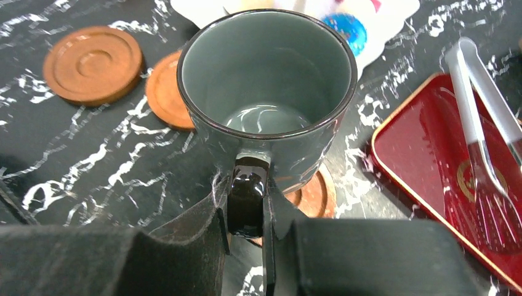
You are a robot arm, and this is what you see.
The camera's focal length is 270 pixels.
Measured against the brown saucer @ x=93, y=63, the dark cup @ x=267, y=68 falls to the right in the image.
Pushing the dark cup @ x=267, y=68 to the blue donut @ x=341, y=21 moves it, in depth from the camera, farther
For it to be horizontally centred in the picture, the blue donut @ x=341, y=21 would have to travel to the left.
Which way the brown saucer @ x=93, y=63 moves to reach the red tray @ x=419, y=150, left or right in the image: right.
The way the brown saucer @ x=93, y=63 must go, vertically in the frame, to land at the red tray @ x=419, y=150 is down.
